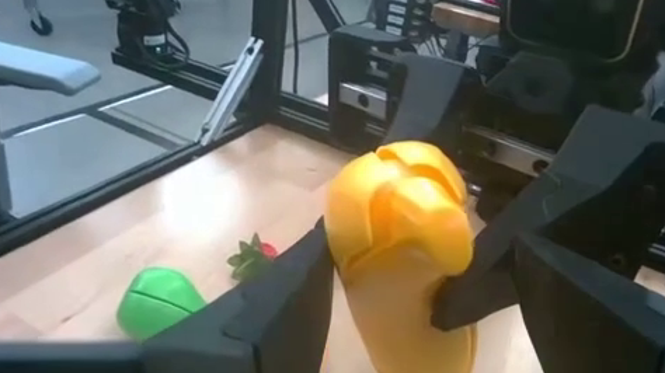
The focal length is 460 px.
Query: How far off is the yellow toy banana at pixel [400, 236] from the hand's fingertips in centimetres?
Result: 3.1
